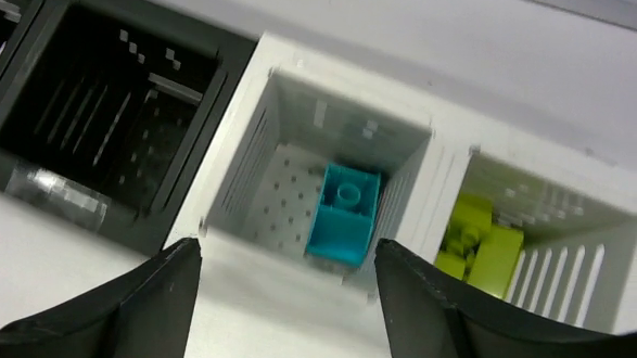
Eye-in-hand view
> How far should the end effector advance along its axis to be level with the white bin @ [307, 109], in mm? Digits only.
86
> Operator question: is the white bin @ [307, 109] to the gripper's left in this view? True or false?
False.
